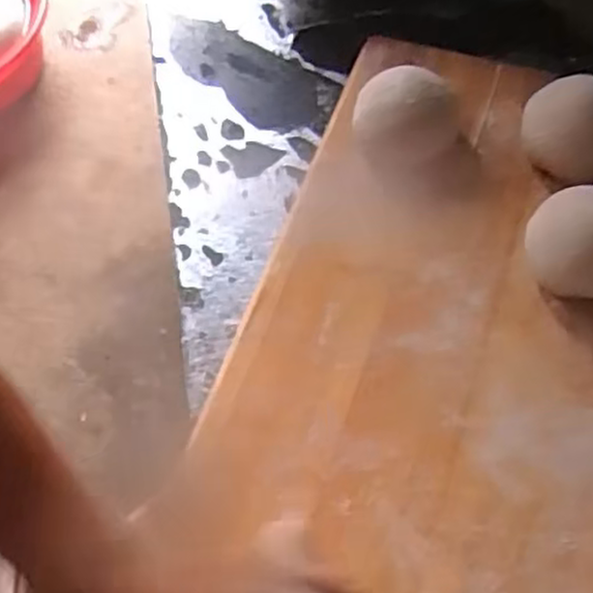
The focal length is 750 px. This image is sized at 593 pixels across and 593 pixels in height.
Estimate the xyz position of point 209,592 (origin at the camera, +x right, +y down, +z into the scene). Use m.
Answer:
(-0.041, 0.138, 0.359)

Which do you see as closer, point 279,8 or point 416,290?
point 416,290

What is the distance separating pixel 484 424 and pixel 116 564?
220mm

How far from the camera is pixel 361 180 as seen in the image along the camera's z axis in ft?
1.727

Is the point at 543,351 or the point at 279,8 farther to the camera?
the point at 279,8

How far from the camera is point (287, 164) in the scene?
576 millimetres

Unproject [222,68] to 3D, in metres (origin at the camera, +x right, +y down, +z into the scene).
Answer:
(-0.062, -0.193, 0.623)

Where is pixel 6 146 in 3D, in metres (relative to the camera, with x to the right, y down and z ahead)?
(-0.621, -0.321, 1.576)

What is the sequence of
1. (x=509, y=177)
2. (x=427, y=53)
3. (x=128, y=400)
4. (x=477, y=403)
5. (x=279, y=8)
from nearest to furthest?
1. (x=477, y=403)
2. (x=509, y=177)
3. (x=427, y=53)
4. (x=279, y=8)
5. (x=128, y=400)

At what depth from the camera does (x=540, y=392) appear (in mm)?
455

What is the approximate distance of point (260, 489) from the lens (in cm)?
43.3

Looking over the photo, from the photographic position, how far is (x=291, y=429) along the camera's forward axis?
450mm

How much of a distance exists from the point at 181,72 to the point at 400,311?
0.291 m

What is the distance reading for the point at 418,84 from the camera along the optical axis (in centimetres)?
50.6

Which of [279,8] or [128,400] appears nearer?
[279,8]

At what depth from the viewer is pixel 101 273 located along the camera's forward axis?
56.51 inches

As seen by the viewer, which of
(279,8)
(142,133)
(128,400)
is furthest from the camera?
(142,133)

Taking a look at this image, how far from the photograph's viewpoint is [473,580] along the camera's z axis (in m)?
0.409

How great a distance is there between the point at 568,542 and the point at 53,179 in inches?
53.26

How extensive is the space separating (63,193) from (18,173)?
0.338 feet

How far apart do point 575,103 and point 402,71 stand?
0.387ft

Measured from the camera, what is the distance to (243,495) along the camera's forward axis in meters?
0.430

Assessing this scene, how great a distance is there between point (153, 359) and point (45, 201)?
41.8 cm
